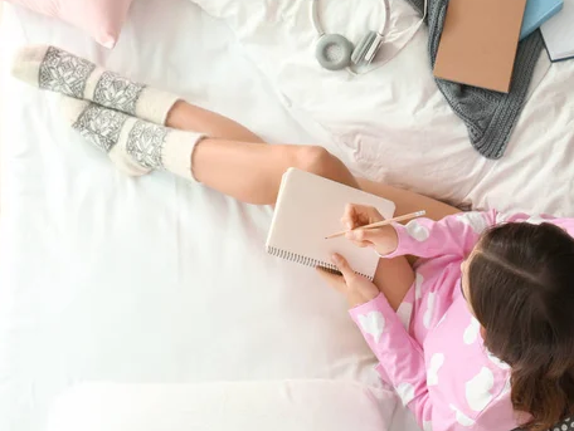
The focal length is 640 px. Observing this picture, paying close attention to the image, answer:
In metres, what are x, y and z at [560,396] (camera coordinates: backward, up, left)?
(-0.82, -0.23, -0.35)

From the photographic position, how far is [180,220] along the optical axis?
113 cm

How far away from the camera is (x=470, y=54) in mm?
1094

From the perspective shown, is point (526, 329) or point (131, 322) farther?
point (131, 322)

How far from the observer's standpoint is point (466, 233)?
1002mm

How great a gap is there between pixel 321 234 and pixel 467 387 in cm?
31

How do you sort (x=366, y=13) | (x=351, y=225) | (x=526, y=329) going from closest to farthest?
1. (x=526, y=329)
2. (x=351, y=225)
3. (x=366, y=13)

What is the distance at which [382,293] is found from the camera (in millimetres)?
1032

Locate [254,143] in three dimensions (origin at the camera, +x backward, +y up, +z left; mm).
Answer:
(-1105, 124, 55)

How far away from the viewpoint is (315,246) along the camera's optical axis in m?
1.00

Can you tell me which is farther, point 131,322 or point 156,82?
point 156,82

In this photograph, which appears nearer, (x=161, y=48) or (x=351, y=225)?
(x=351, y=225)

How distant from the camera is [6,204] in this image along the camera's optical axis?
3.90 feet

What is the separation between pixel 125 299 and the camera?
1.07 meters

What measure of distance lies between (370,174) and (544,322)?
50 cm

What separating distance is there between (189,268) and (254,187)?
6.9 inches

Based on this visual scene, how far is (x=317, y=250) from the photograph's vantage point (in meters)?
1.00

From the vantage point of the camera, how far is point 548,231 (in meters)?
0.76

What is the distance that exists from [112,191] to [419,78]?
0.58 metres

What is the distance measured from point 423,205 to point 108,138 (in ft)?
1.88

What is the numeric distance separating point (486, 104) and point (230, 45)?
1.66 feet

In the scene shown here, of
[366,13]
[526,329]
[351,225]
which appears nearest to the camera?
[526,329]

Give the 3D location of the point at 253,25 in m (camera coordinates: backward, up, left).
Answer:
(-1.19, 0.35, 0.06)
